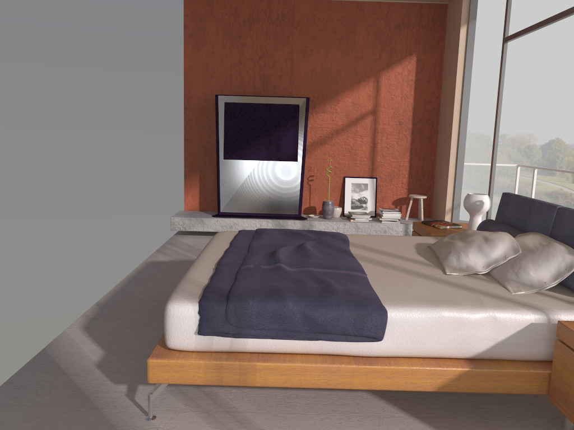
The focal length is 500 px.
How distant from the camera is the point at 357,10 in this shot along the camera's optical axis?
6.57 metres

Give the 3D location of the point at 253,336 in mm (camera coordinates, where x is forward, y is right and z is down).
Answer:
(2360, -158, 576)

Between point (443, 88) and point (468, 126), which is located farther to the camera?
point (468, 126)

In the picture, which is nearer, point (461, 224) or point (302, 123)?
point (461, 224)

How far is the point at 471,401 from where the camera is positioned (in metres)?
2.63

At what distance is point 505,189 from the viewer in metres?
22.0

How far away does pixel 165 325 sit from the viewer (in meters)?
2.39

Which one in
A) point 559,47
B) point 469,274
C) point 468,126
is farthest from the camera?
point 468,126

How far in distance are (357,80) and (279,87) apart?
3.44ft

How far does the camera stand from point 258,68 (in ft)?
22.0

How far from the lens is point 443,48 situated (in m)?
6.65

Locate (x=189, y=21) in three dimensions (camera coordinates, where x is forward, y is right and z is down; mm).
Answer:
(6599, -1291, -2571)

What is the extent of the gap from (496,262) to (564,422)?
95cm

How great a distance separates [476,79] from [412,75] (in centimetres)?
1760

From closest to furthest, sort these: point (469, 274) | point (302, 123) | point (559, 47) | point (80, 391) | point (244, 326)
point (244, 326), point (80, 391), point (469, 274), point (302, 123), point (559, 47)

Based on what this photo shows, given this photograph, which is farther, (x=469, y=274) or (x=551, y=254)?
(x=469, y=274)

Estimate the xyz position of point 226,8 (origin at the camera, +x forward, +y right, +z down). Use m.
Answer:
(6.57, -0.80, -2.74)

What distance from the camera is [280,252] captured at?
310cm

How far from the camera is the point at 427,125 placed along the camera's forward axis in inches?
268

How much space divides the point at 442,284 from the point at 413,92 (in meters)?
4.56

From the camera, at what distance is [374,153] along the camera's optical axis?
687cm

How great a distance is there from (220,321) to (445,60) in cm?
552

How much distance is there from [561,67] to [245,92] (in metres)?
18.3
